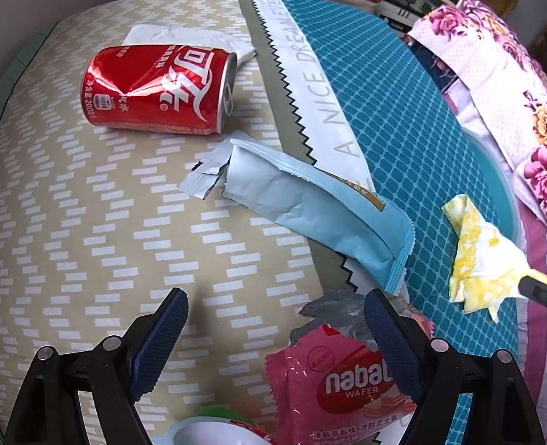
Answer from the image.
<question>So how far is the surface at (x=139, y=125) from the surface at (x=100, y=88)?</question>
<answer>1.4 inches</answer>
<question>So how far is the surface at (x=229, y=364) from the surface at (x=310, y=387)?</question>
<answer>1.9 inches</answer>
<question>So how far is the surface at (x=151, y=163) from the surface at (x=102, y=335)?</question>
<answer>4.4 inches</answer>
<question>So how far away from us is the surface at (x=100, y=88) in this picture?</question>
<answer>4.4 inches</answer>
